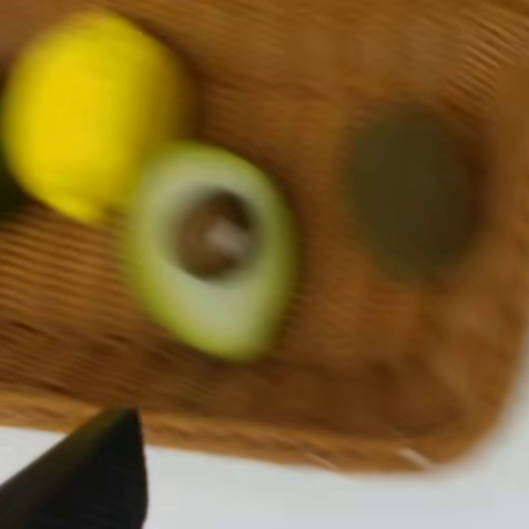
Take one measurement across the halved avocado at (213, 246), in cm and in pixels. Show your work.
Actual size ≈ 7.8 cm
Opposite edges: (181, 339), (243, 160)
Size in pixels = √((243 - 181)² + (339 - 160)²) = 189 px
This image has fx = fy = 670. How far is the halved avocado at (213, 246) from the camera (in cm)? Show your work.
Depth = focal length · actual size / size in pixels = 670 · 7.8 / 189 = 27.7 cm
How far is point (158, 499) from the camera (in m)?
0.299
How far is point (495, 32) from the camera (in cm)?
27.0
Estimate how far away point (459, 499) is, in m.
0.290
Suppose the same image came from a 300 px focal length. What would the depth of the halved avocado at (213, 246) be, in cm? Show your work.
Depth = focal length · actual size / size in pixels = 300 · 7.8 / 189 = 12.4 cm
